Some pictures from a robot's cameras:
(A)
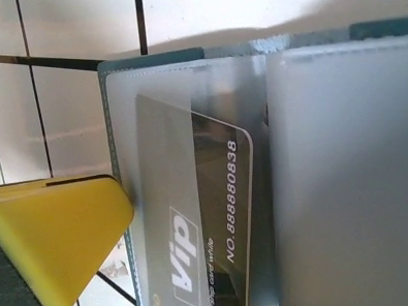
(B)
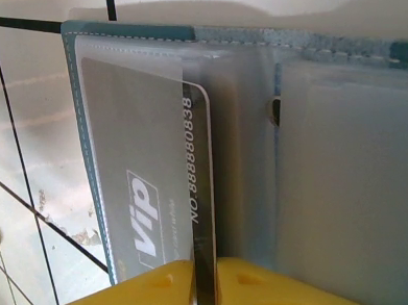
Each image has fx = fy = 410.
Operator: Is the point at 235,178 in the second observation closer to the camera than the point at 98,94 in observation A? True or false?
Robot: True
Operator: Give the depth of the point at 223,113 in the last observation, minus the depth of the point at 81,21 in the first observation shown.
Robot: -0.076 m
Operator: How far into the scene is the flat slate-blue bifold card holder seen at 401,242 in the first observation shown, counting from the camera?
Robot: Approximately 0.061 m
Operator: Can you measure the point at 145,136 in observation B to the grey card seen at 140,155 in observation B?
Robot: Approximately 0.006 m
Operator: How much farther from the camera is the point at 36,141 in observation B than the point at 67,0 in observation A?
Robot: 0.027 m
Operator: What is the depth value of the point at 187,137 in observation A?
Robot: Approximately 0.099 m
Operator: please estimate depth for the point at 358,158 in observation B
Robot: Approximately 0.063 m
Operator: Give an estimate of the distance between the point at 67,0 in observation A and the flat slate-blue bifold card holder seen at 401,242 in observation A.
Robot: Approximately 0.142 m
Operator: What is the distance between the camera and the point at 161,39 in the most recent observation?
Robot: Approximately 0.098 m
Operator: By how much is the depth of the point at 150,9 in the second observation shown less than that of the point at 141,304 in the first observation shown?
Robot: 0.049 m
